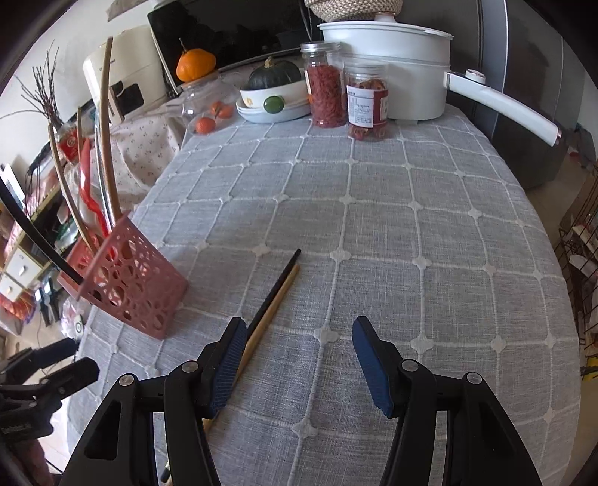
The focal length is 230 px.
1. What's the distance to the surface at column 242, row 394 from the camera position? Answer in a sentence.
From the viewpoint of this photo, the surface at column 242, row 394 is 144 mm away.
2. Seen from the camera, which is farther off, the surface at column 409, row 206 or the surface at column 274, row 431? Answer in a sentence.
Between the surface at column 409, row 206 and the surface at column 274, row 431, the more distant from the lens is the surface at column 409, row 206.
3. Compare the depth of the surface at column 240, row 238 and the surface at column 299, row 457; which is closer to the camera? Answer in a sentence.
Between the surface at column 299, row 457 and the surface at column 240, row 238, the nearer to the camera turns out to be the surface at column 299, row 457.
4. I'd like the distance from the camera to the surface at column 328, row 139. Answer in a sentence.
From where the picture was taken, the surface at column 328, row 139 is about 299 mm away.
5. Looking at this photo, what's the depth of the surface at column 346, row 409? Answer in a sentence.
In camera coordinates, the surface at column 346, row 409 has a depth of 128 mm.
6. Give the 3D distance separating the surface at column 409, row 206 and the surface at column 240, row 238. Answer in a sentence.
The surface at column 409, row 206 and the surface at column 240, row 238 sit about 173 mm from each other.
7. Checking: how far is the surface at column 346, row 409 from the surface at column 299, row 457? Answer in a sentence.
The actual distance between the surface at column 346, row 409 and the surface at column 299, row 457 is close to 47 mm.
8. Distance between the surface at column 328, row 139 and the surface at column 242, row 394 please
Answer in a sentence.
The vector from the surface at column 328, row 139 to the surface at column 242, row 394 has a length of 327 mm.
